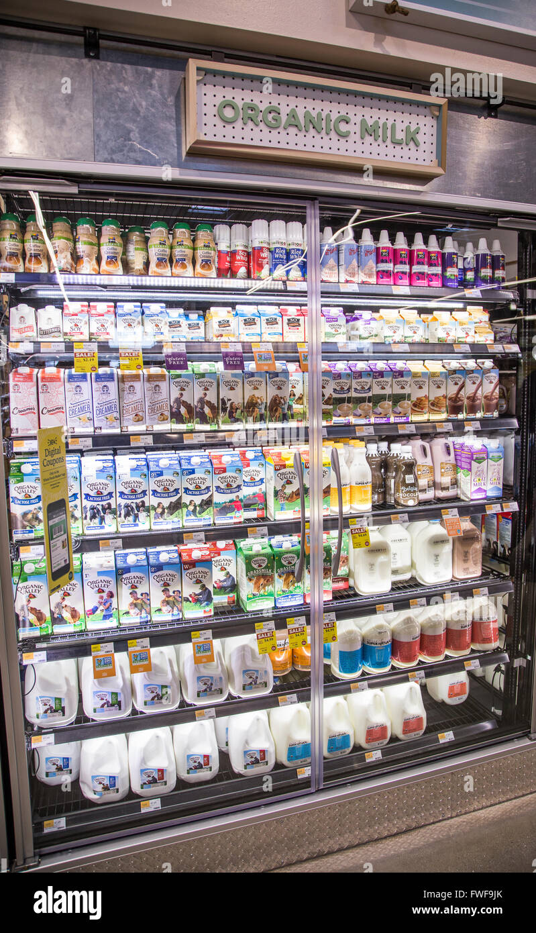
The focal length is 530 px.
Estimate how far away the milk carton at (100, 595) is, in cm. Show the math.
Endpoints: (97, 551), (102, 629)
True size ≈ 29.8 cm
Apparent size = √((102 − 97)² + (629 − 551)²) = 78 px
Distance from the camera = focal length × true size ÷ apparent size = 530 × 29.8 ÷ 78 = 202.5 cm
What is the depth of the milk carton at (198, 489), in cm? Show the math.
Endpoints: (195, 451), (199, 527)
True size ≈ 30.6 cm
Apparent size = √((199 − 195)² + (527 − 451)²) = 76 px
Distance from the camera = focal length × true size ÷ apparent size = 530 × 30.6 ÷ 76 = 213.4 cm
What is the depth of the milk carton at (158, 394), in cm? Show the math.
Endpoints: (155, 366), (158, 430)
True size ≈ 24.7 cm
Apparent size = √((158 − 155)² + (430 − 366)²) = 64 px
Distance from the camera = focal length × true size ÷ apparent size = 530 × 24.7 ÷ 64 = 204.5 cm
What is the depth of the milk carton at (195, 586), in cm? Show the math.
Endpoints: (194, 544), (199, 618)
True size ≈ 29.6 cm
Apparent size = √((199 − 194)² + (618 − 544)²) = 74 px
Distance from the camera = focal length × true size ÷ apparent size = 530 × 29.6 ÷ 74 = 212.0 cm
